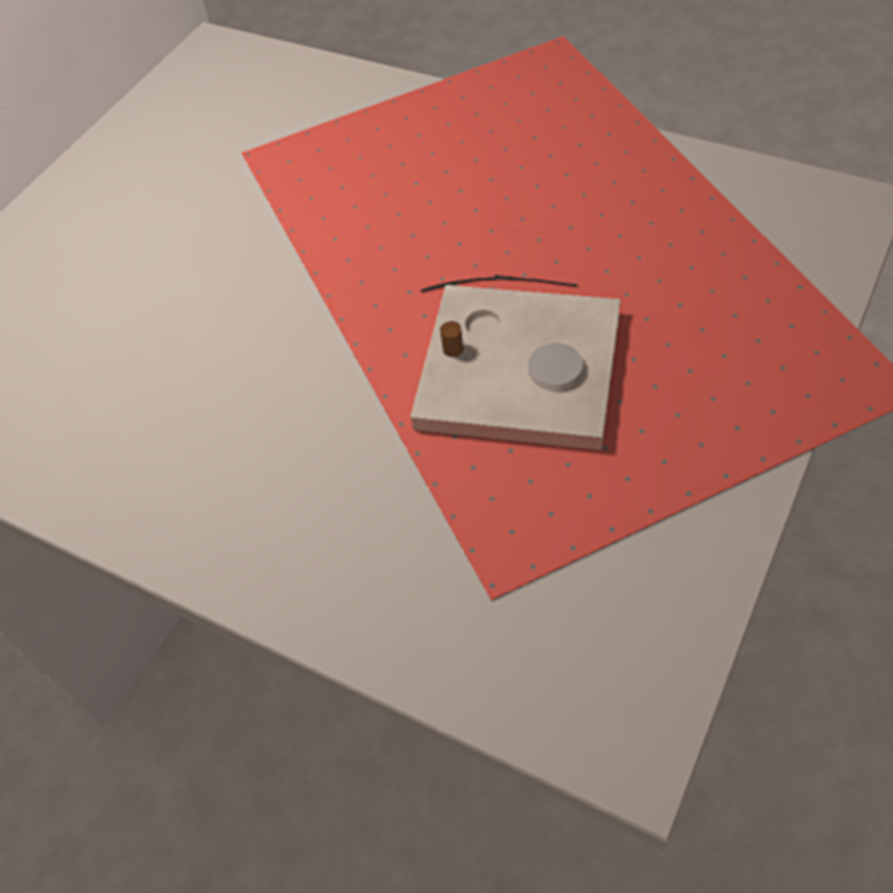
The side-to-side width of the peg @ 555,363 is 5 centimeters.
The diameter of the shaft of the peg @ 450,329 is 2 centimeters.
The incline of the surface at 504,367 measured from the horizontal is 0°.
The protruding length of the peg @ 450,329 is 3 centimeters.
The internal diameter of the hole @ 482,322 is 4 centimeters.
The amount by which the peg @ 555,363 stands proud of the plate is 1 centimeter.
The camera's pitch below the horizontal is 54°.
